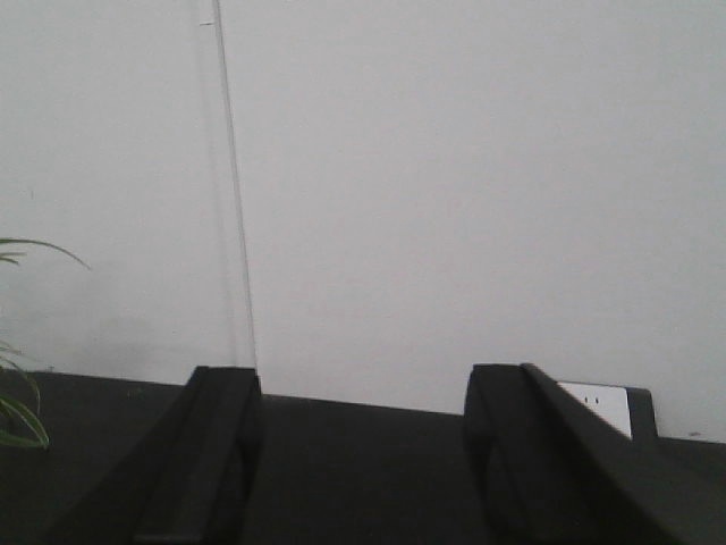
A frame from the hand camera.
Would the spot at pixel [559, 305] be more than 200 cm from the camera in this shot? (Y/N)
N
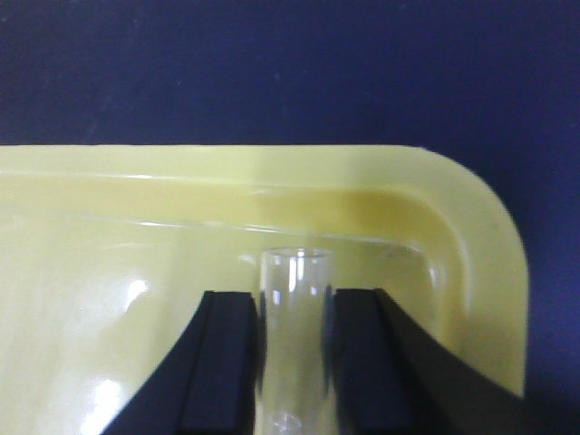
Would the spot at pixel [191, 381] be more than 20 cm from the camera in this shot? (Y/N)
N
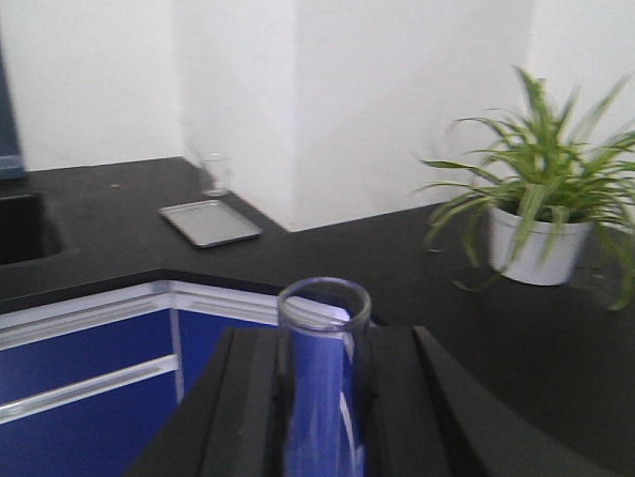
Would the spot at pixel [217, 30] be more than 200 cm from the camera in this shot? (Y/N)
N
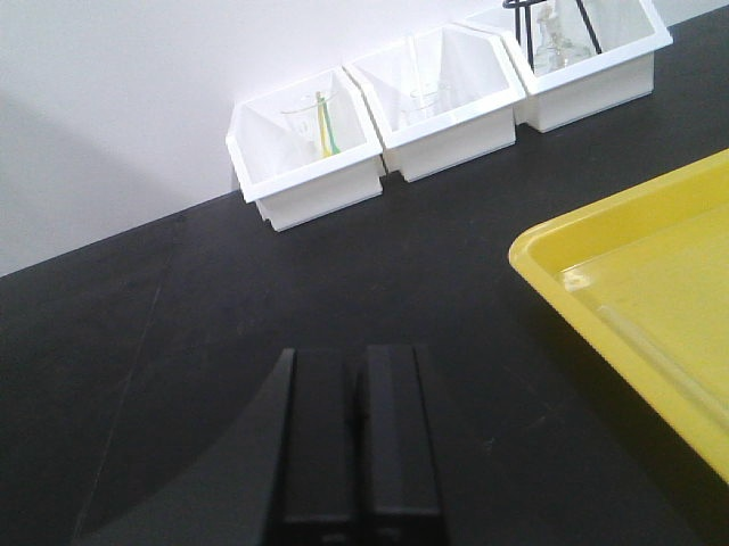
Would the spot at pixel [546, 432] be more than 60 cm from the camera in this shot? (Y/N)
N
